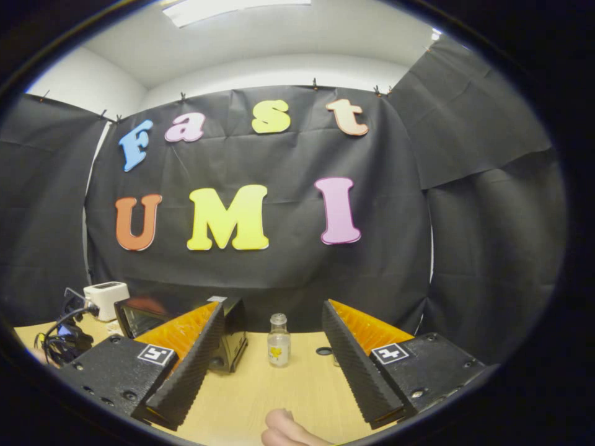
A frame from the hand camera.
<question>please estimate depth for pixel 385,160
Answer in cm. Return JSON.</question>
<answer>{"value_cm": 86.1}</answer>
<question>please estimate depth for pixel 116,182
Answer in cm. Return JSON.</question>
<answer>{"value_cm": 74.6}</answer>
<question>please estimate depth for pixel 248,231
Answer in cm. Return JSON.</question>
<answer>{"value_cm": 77.8}</answer>
<question>please estimate depth for pixel 184,223
Answer in cm. Return JSON.</question>
<answer>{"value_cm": 76.2}</answer>
